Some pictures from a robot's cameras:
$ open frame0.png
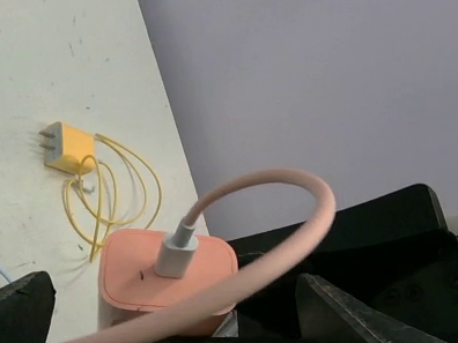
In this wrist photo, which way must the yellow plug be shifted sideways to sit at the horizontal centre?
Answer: Right
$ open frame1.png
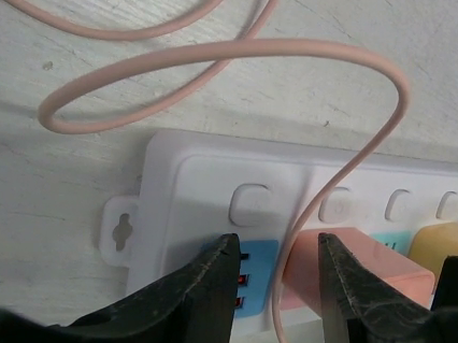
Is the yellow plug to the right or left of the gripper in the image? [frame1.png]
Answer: Right
